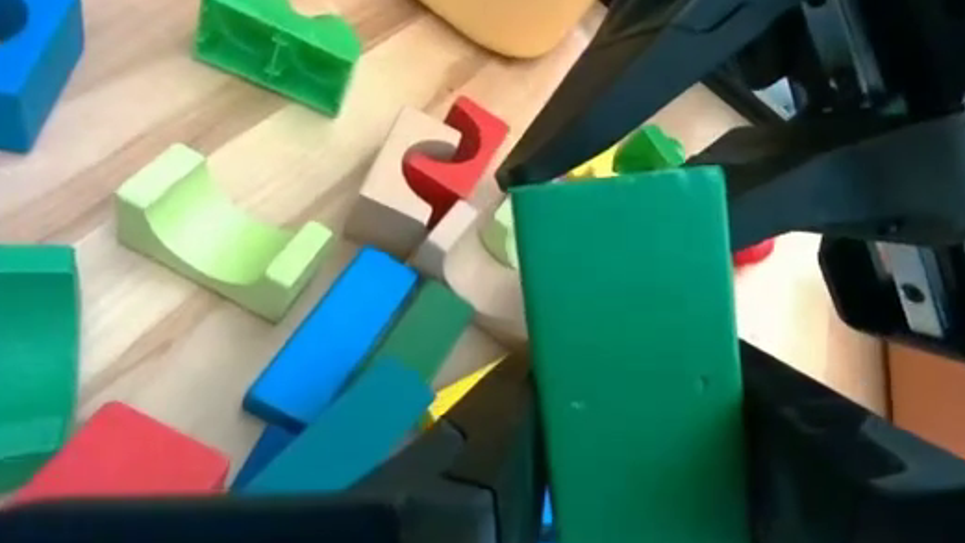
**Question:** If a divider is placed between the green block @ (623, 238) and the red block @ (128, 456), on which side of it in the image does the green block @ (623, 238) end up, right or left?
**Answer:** Right.

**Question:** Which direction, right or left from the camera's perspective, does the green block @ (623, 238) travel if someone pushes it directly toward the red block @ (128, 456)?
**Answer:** Left.

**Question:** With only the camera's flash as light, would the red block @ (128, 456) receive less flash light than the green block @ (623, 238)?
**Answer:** Yes.

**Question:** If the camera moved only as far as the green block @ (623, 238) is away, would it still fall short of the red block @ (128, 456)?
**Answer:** Yes.

